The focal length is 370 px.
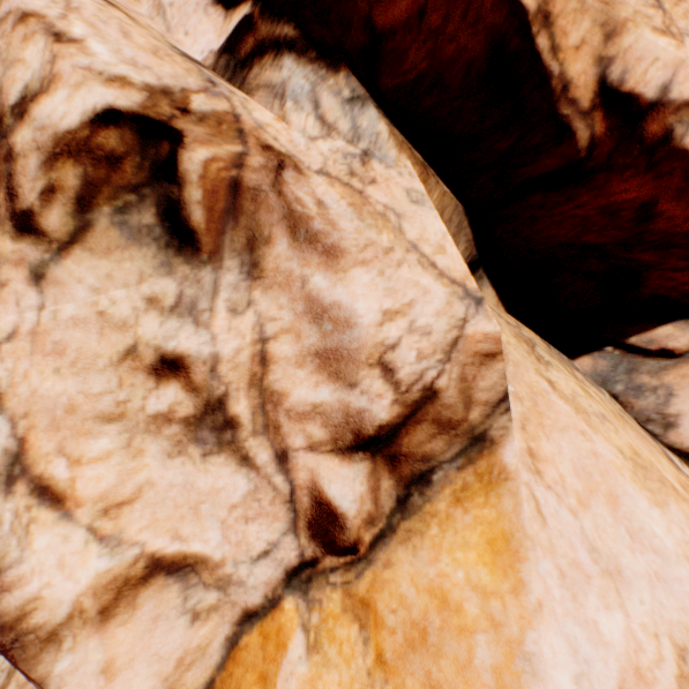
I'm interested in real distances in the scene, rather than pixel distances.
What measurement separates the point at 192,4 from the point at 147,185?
4.30m

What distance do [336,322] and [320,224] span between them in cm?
109

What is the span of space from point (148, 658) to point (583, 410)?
6238 millimetres

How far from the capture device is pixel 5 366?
3.89 meters

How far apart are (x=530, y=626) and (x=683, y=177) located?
580 centimetres

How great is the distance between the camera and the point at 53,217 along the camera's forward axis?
360 cm

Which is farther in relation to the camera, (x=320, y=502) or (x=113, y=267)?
(x=320, y=502)

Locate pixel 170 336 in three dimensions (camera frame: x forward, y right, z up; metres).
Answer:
(4.05, -1.93, 0.09)

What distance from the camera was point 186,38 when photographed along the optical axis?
5.67 m

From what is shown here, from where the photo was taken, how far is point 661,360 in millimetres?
6606

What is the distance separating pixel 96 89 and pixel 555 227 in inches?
252

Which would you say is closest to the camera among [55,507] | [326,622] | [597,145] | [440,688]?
[440,688]

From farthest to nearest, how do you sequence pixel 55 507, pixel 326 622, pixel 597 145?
pixel 597 145, pixel 326 622, pixel 55 507

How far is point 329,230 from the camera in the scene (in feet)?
13.4

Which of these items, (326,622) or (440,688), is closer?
(440,688)

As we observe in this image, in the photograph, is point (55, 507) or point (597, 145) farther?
point (597, 145)

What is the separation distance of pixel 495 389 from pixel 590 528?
6.06 feet

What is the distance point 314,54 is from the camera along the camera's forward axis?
475cm

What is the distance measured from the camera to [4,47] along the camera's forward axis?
361cm

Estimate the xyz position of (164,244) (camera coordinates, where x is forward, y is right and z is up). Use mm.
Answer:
(3860, -1902, 1063)

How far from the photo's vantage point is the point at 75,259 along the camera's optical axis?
379 centimetres

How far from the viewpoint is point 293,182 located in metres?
4.22

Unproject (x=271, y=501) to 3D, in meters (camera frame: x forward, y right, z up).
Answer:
(4.28, -0.85, -1.82)
